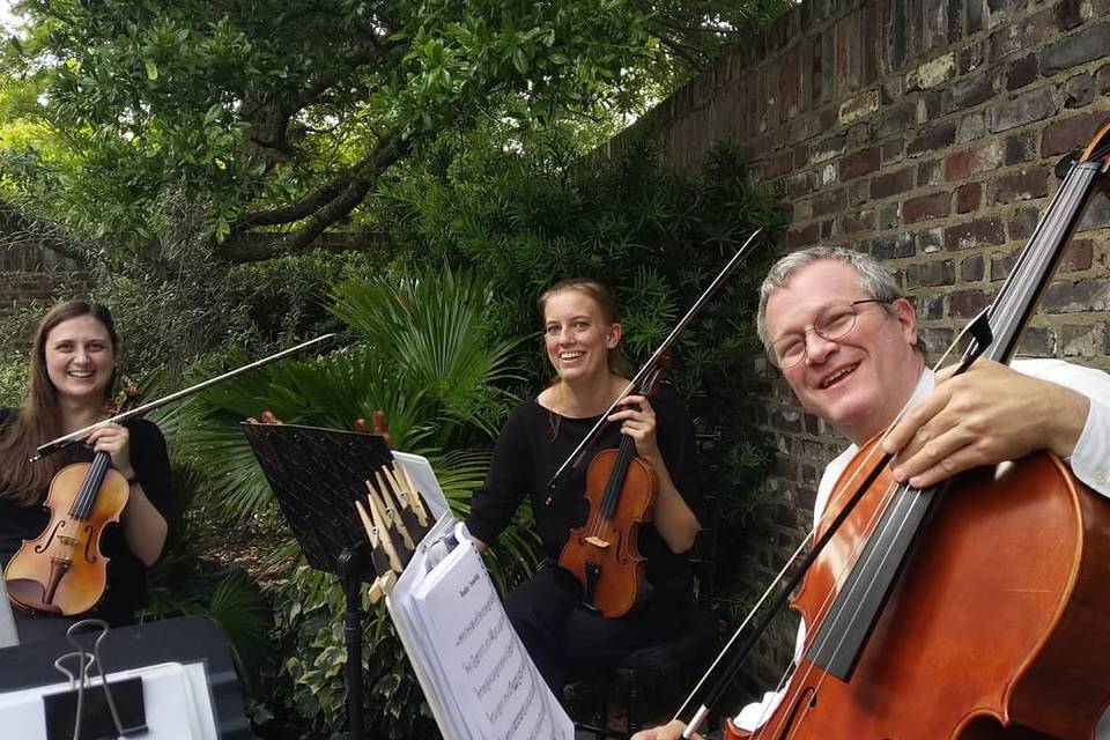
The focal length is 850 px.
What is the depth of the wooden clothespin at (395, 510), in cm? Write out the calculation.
Edge pixels: (383, 466), (415, 547)
Real size ≈ 13.5 cm
Size in pixels = √((415 − 383)² + (547 − 466)²) = 87 px
Distance = focal length × real size ÷ size in pixels = 850 × 13.5 ÷ 87 = 131.9 cm
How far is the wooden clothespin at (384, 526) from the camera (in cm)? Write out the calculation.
Edge pixels: (382, 483), (399, 572)
Real size ≈ 13.0 cm
Size in pixels = √((399 − 382)² + (572 − 483)²) = 91 px
Distance = focal length × real size ÷ size in pixels = 850 × 13.0 ÷ 91 = 121.4 cm
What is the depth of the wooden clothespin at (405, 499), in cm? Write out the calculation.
Edge pixels: (393, 466), (426, 526)
Real size ≈ 11.3 cm
Size in pixels = √((426 − 393)² + (526 − 466)²) = 68 px
Distance = focal length × real size ÷ size in pixels = 850 × 11.3 ÷ 68 = 141.2 cm
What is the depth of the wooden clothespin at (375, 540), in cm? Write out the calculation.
Edge pixels: (359, 502), (373, 603)
Real size ≈ 12.3 cm
Size in pixels = √((373 − 359)² + (603 − 502)²) = 102 px
Distance = focal length × real size ÷ size in pixels = 850 × 12.3 ÷ 102 = 102.5 cm
